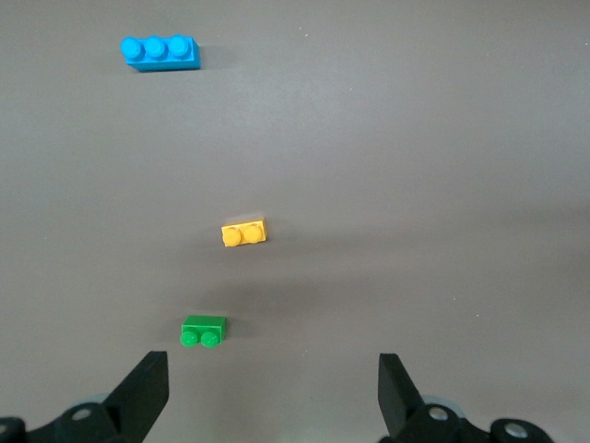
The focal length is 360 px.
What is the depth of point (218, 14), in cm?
51.7
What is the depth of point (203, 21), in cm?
51.8
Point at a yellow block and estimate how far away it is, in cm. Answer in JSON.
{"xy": [245, 233], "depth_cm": 53.0}
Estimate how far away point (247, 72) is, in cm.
53.2
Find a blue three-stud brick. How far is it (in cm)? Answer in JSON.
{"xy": [161, 52], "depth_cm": 47.8}
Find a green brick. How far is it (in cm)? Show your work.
Location: (203, 330)
Edge pixels: (181, 331), (225, 331)
Apparent span = 225 - 181 = 44 px
Physical span ~ 6.8 cm
Distance from the camera = focal length * physical span / apparent span = 360 * 6.8 / 44 = 55.6 cm
